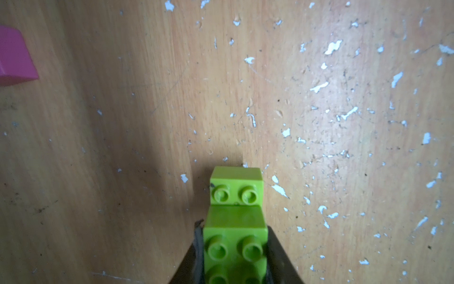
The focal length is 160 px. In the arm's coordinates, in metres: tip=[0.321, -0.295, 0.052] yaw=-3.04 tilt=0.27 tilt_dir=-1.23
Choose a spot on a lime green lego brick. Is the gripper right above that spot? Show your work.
Lime green lego brick: at (235, 182)
Where the gripper would land: (232, 234)
Offset right in the image ≈ 0.002 m
Offset up in the image ≈ 0.031 m
Image right, in the arm's axes = (cos(yaw), sin(yaw)) = (cos(-3.04), sin(-3.04)) = (-0.995, -0.101)
Image up, in the arm's axes = (-sin(yaw), cos(yaw)) = (0.101, -0.995)
Move = offset right · image right + offset up · image up = 0.002 · (-0.995, -0.101) + 0.031 · (0.101, -0.995) = (0.001, -0.031) m
Goal = tip + move = (0.321, -0.295) + (0.001, -0.031) = (0.322, -0.326) m
Distance to move = √(0.001² + (-0.031)²) = 0.031 m
Lined up (within 0.02 m)? 0.031 ≥ 0.02, so no
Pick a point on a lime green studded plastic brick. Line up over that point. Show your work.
Lime green studded plastic brick: at (235, 229)
Where the gripper would land: (232, 234)
Offset right in the image ≈ 0.003 m
Offset up in the image ≈ 0.019 m
Image right, in the arm's axes = (cos(yaw), sin(yaw)) = (cos(-3.04), sin(-3.04)) = (-0.995, -0.101)
Image up, in the arm's axes = (-sin(yaw), cos(yaw)) = (0.101, -0.995)
Move = offset right · image right + offset up · image up = 0.003 · (-0.995, -0.101) + 0.019 · (0.101, -0.995) = (-0.001, -0.019) m
Goal = tip + move = (0.321, -0.295) + (-0.001, -0.019) = (0.320, -0.314) m
Distance to move = √((-0.001)² + (-0.019)²) = 0.019 m
Lined up before moving (within 0.02 m)? 0.019 < 0.02, so yes
